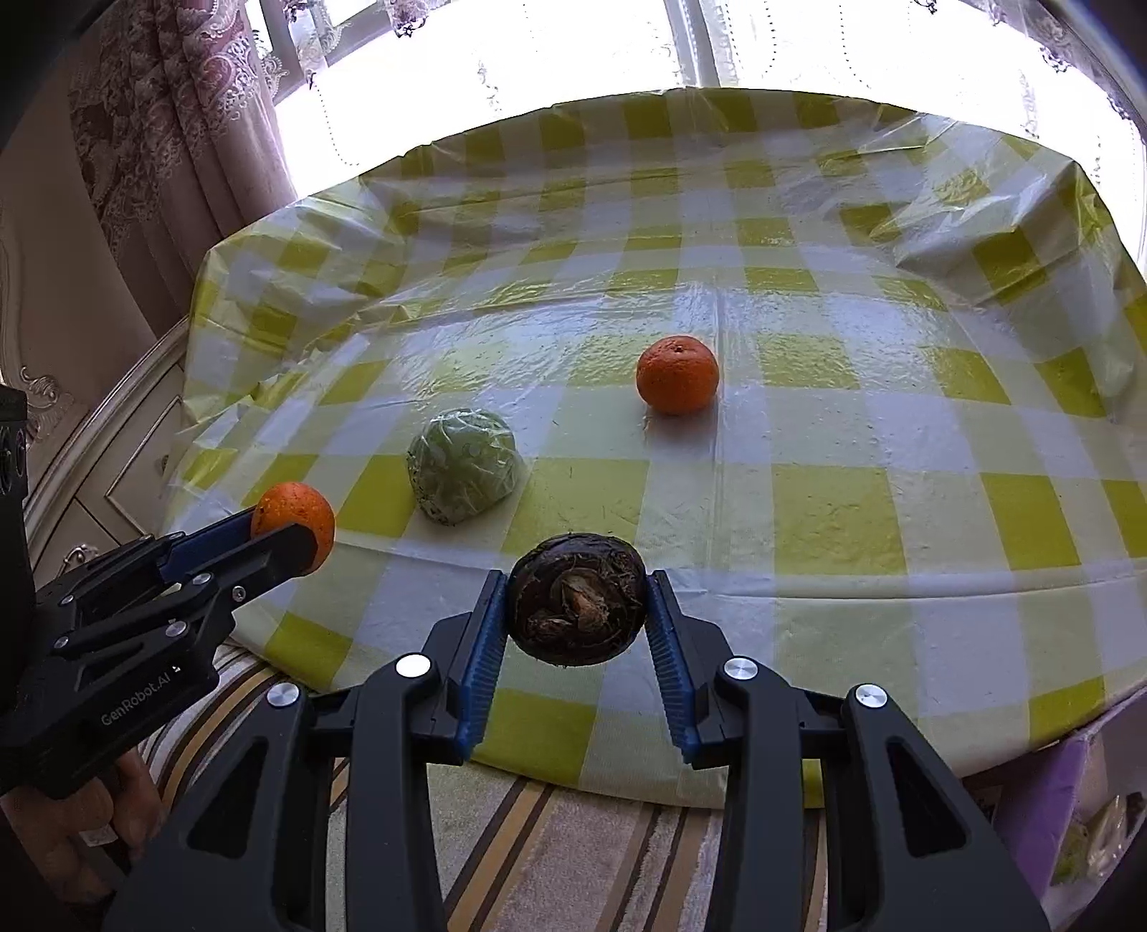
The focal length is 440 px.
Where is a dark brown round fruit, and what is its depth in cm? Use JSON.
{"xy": [578, 601], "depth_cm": 10.5}
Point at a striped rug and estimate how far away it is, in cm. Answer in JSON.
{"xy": [574, 847], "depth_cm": 9.9}
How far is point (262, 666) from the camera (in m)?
0.17
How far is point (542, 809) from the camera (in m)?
0.11
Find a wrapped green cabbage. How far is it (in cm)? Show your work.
Pixel: (468, 464)
Endpoints: (411, 483), (515, 445)
Apparent span = √((515 - 411)² + (483 - 445)²) = 111 px
Physical span ≈ 5.3 cm
Distance from the camera = focal length · physical span / apparent span = 440 · 5.3 / 111 = 21.0 cm
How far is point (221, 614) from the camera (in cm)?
9.8
